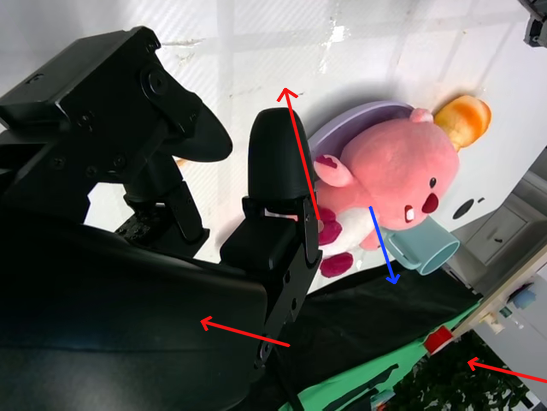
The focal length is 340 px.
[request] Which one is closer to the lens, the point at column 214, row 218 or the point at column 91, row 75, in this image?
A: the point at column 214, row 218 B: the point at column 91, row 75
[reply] B: the point at column 91, row 75
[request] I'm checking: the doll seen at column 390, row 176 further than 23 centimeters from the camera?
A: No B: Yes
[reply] B: Yes
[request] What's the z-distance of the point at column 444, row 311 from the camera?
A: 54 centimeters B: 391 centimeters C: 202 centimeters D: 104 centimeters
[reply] D: 104 centimeters
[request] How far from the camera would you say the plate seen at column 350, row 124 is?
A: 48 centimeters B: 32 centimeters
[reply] B: 32 centimeters
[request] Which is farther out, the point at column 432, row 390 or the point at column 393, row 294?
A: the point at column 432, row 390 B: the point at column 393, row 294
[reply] A: the point at column 432, row 390
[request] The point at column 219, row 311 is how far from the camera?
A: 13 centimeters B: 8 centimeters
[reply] B: 8 centimeters
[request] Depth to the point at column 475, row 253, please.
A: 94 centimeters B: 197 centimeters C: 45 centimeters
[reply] B: 197 centimeters
